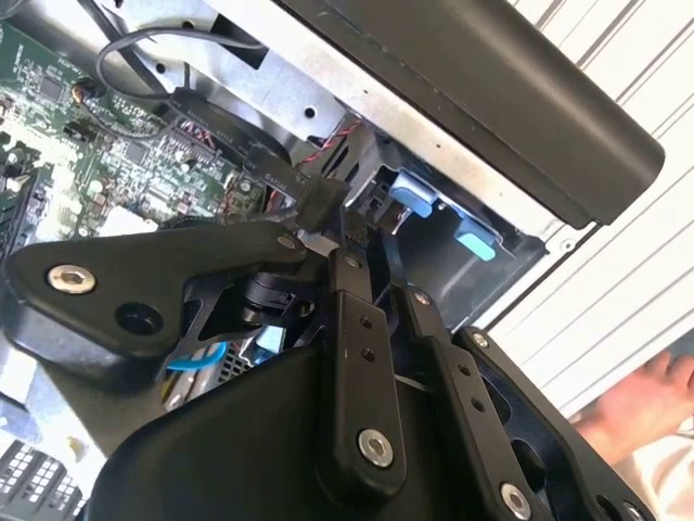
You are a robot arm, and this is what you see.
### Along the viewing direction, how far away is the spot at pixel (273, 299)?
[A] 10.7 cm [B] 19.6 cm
A

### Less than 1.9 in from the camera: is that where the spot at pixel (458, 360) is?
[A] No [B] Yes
A

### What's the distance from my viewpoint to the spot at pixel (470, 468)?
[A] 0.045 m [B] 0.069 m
B

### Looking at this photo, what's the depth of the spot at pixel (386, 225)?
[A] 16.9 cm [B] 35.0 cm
A

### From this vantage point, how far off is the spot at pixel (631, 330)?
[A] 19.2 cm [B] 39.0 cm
B

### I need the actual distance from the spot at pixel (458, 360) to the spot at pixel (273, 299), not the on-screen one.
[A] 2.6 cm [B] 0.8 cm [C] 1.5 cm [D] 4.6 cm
D

